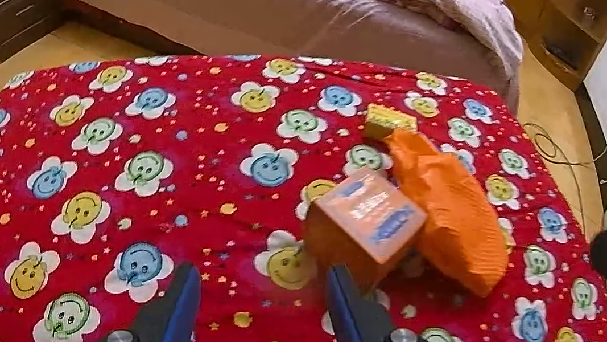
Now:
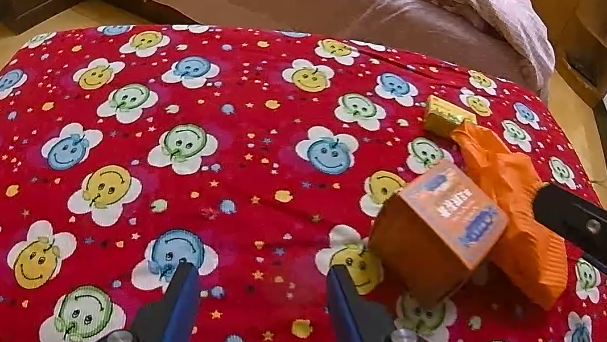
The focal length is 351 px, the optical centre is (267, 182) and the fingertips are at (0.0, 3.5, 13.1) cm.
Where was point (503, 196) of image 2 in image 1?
[422, 195]
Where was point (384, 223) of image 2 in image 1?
[310, 227]
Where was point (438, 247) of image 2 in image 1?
[353, 246]
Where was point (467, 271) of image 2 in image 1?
[381, 265]
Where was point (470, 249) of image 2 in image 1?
[381, 246]
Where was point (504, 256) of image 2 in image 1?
[429, 249]
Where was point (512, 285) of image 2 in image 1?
[444, 275]
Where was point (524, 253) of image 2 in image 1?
[447, 246]
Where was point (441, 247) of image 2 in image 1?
[354, 245]
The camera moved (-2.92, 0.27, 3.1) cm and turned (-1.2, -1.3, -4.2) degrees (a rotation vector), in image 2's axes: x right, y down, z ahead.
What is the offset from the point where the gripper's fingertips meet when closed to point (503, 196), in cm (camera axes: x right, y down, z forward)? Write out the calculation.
In image 1: (422, 195)
Lens distortion: too large to triangulate
Depth ≈ 14.7 cm
Right of the camera ≈ 11.8 cm
Down from the camera ≈ 0.7 cm
From the fingertips = (right, down, depth) − fingertips = (11.8, 0.7, 14.7) − (0.0, 3.5, 13.1) = (11.8, -2.8, 1.6) cm
If I closed now, would that point be between the fingertips? no
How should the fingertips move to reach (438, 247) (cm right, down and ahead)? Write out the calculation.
In image 1: (353, 246)
Lens distortion: too large to triangulate
Depth ≈ 13.4 cm
Right of the camera ≈ 7.2 cm
Down from the camera ≈ 2.8 cm
From the fingertips = (right, down, depth) − fingertips = (7.2, 2.8, 13.4) − (0.0, 3.5, 13.1) = (7.2, -0.7, 0.3) cm
If I closed now, would that point be between the fingertips? no
